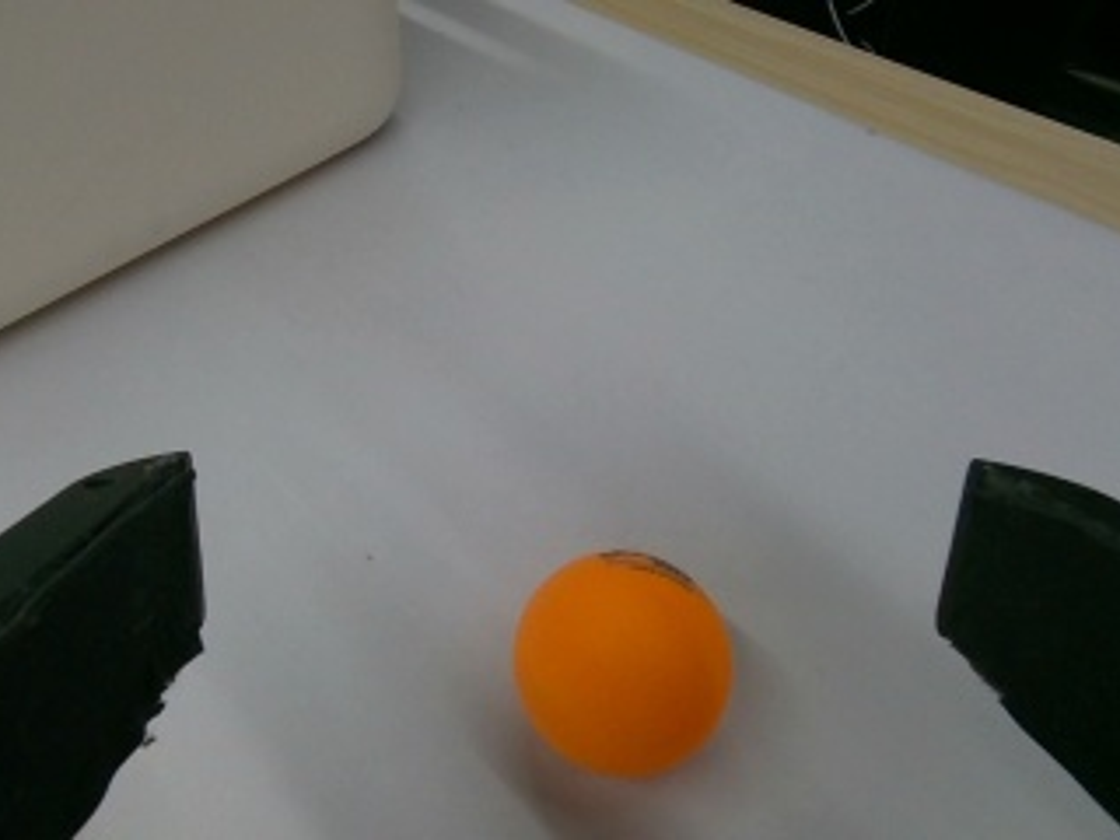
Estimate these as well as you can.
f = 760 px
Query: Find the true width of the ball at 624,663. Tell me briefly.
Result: Roughly 3.8 cm.
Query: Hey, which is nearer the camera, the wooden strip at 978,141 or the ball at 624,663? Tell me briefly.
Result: The ball is nearer.
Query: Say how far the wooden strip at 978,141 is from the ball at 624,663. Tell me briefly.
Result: About 29.9 cm.
